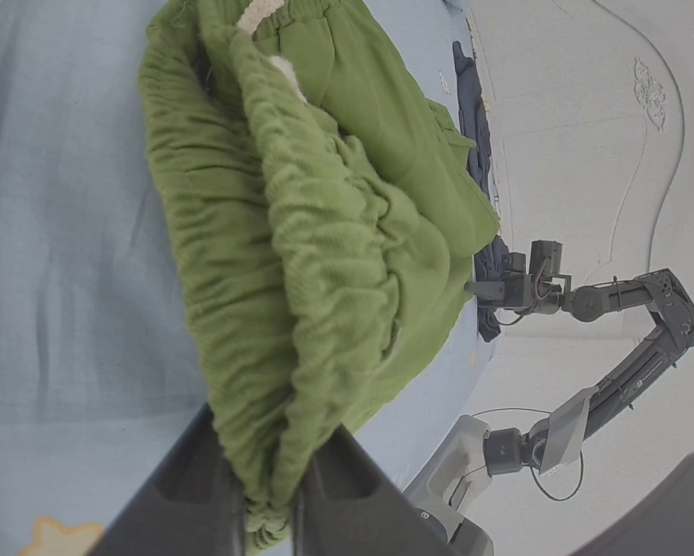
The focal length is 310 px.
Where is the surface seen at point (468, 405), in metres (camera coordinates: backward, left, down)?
(-0.689, -0.275, 0.284)

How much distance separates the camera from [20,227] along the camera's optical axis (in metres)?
0.054

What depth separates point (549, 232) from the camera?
0.884 m

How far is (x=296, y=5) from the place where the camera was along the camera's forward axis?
8.6cm

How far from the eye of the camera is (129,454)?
0.287ft

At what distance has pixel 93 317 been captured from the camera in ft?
0.249

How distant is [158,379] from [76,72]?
10.9 centimetres

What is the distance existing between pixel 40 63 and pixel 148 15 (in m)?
0.048

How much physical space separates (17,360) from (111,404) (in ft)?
0.112

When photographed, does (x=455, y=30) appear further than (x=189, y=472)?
Yes

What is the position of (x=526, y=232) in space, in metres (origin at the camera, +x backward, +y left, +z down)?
(-0.920, -0.549, -0.117)

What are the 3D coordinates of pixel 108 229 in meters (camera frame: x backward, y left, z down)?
(-0.078, 0.073, -0.013)

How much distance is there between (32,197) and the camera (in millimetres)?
56

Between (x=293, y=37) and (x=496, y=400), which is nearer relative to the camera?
(x=293, y=37)

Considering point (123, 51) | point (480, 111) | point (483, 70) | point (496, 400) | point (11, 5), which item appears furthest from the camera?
point (483, 70)

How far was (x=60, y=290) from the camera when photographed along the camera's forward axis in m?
0.067

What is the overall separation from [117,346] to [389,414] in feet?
0.782

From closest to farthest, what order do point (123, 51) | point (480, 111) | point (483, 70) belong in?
point (123, 51) → point (480, 111) → point (483, 70)

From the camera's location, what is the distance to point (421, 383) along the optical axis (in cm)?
34.0

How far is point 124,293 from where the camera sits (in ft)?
0.278

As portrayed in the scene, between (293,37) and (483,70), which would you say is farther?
(483,70)

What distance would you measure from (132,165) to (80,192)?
2.1 centimetres
